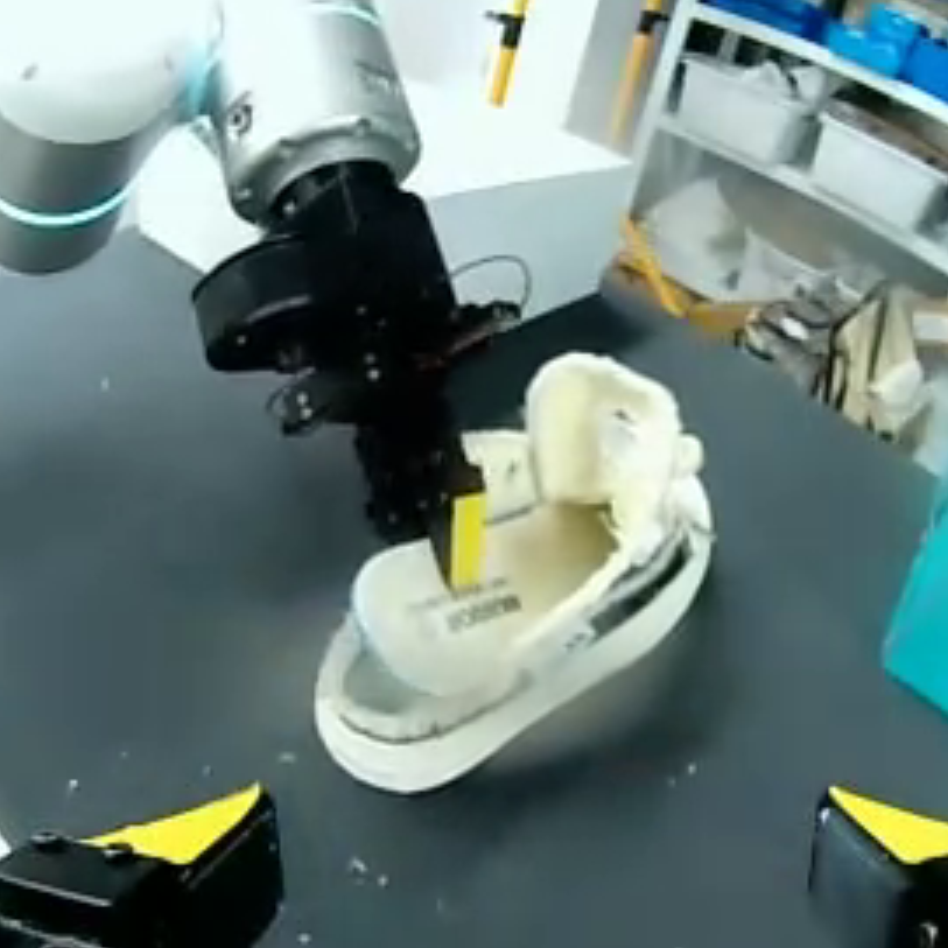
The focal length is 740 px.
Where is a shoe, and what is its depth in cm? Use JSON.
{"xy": [435, 676], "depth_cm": 29.2}
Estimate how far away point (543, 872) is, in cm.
29.6
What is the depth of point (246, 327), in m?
0.240
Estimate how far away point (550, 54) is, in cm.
186.5
